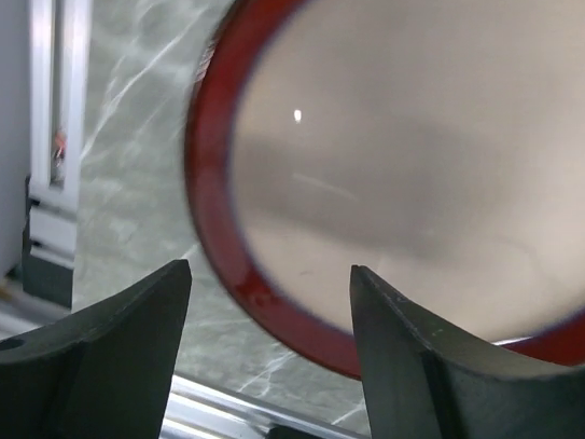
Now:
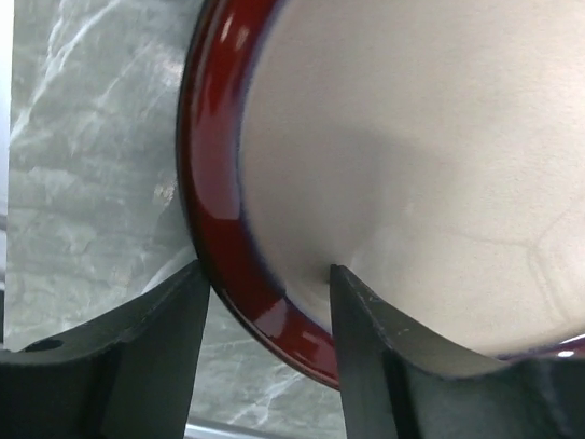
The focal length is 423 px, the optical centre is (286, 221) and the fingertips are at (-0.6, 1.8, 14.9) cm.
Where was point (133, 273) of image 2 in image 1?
[161, 258]
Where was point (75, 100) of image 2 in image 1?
[123, 132]
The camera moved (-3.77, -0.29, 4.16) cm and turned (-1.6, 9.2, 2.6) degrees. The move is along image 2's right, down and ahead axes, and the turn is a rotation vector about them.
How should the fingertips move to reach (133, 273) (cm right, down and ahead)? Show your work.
Same point in image 1: (161, 258)
Lens distortion: small
Without the rotation = (161, 258) rotated by (1.6, -9.2, -2.6) degrees = (85, 256)
Parallax in x = 85 - 133 = -48 px
Pixels from centre = 85 - 286 = -201 px
Depth = (focal length * move right - pixels from centre * move ahead) / parallax = (423 * (-3.77) - (-201) * 4.16) / (-48) = (-1594.71 - (-836.16)) / (-48) = -758.55 / (-48) = 15.8 cm
Right of the camera = (x - centre x) * depth / focal length = (133 - 286) * 15.8 / 423 = -5.7 cm
Down from the camera = (y - centre y) * depth / focal length = (273 - 221) * 15.8 / 423 = 1.9 cm
From the fingertips = (right, down, depth) - fingertips = (-5.7, 1.9, 15.8) - (-0.6, 1.8, 14.9) = (-5.1, 0.1, 0.9) cm
Would the fingertips close on that exact spot? no
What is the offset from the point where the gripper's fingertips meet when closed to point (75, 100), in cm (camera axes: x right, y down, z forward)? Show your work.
Same point in image 1: (123, 132)
Lens distortion: small
Without the rotation = (123, 132) rotated by (1.6, -9.2, -2.6) degrees = (33, 122)
Parallax in x = 33 - 75 = -42 px
Pixels from centre = 33 - 286 = -253 px
Depth = (focal length * move right - pixels from centre * move ahead) / parallax = (423 * (-3.77) - (-253) * 4.16) / (-42) = (-1594.71 - (-1052.48)) / (-42) = -542.23 / (-42) = 12.9 cm
Right of the camera = (x - centre x) * depth / focal length = (75 - 286) * 12.9 / 423 = -6.4 cm
Down from the camera = (y - centre y) * depth / focal length = (100 - 221) * 12.9 / 423 = -3.7 cm
From the fingertips = (right, down, depth) - fingertips = (-6.4, -3.7, 12.9) - (-0.6, 1.8, 14.9) = (-5.8, -5.5, -2.0) cm
Would the fingertips close on that exact spot? no
